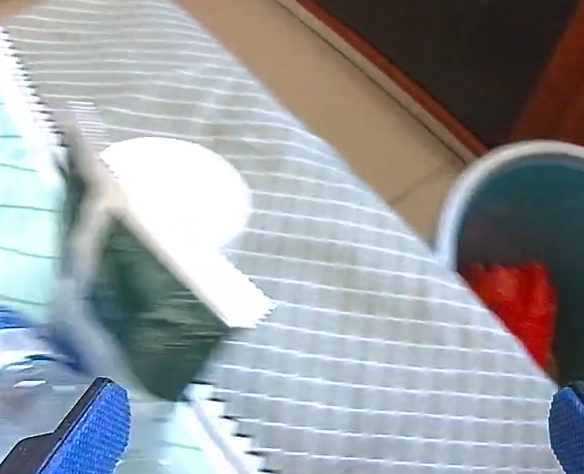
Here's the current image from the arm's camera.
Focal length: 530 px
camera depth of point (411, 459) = 207 millimetres
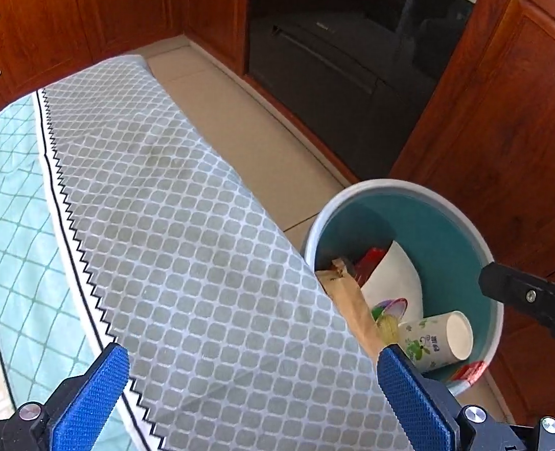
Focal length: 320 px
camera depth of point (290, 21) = 668 millimetres
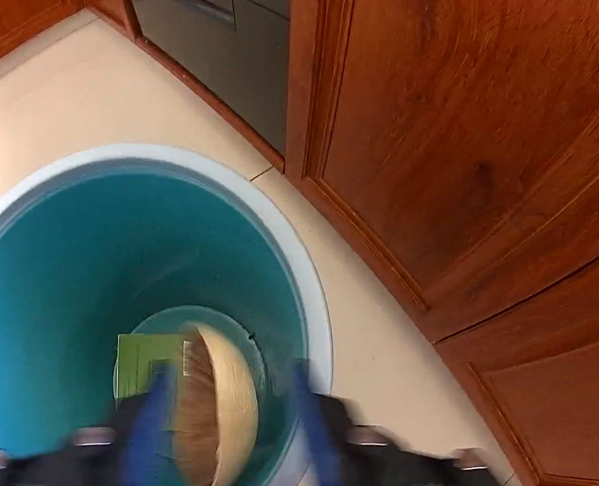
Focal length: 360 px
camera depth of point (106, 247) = 237 millimetres
